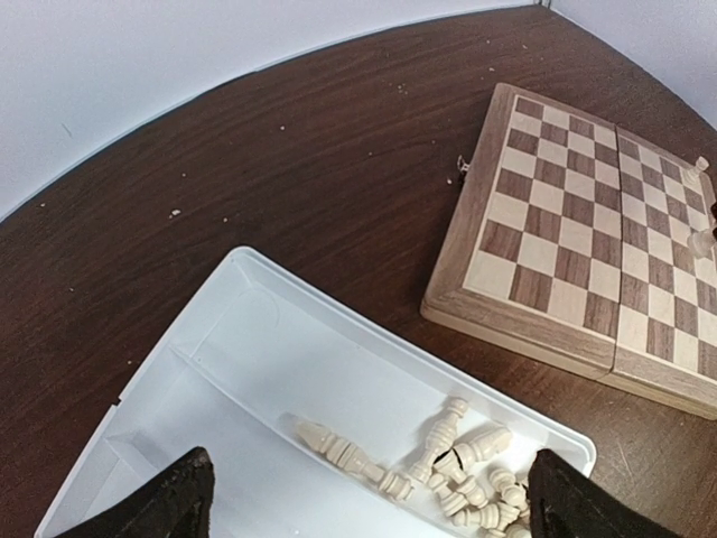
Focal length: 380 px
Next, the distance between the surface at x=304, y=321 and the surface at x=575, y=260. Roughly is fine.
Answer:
That's roughly 208 millimetres.
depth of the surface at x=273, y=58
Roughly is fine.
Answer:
444 millimetres or so.
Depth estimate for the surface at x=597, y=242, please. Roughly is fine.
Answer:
266 millimetres from the camera.
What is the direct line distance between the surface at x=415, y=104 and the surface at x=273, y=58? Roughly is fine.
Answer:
Roughly 221 millimetres in a straight line.
